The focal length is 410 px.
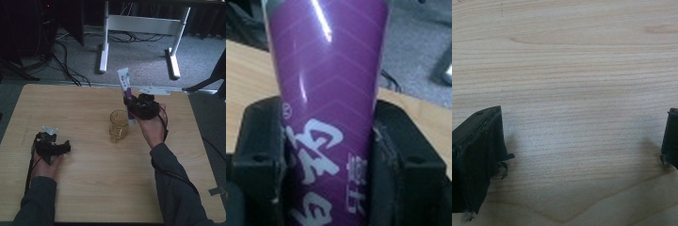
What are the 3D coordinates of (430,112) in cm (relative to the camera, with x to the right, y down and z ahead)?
(8.3, -0.1, 39.6)

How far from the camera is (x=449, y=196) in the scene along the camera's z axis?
0.243ft

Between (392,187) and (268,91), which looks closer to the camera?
(392,187)

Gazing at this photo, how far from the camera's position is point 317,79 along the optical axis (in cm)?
8.4

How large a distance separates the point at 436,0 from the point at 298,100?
182.6 cm

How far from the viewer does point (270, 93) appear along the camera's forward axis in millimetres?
411

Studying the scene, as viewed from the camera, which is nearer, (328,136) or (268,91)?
(328,136)

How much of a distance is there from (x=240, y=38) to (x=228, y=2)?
18.8 cm

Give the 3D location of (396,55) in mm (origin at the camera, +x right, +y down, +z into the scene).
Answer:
(199, -206, 1513)

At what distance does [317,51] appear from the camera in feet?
0.273

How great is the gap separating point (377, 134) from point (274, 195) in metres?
0.027

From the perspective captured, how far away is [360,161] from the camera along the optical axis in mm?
89

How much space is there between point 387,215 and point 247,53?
0.408 m

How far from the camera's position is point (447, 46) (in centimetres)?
155.0

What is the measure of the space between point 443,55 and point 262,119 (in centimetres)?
148.4

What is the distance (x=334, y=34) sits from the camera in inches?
3.27

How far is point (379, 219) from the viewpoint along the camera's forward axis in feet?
0.283

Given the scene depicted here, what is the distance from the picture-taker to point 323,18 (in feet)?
0.270

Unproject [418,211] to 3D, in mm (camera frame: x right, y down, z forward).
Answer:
(15, 18, 79)

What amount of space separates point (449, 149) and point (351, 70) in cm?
29.4
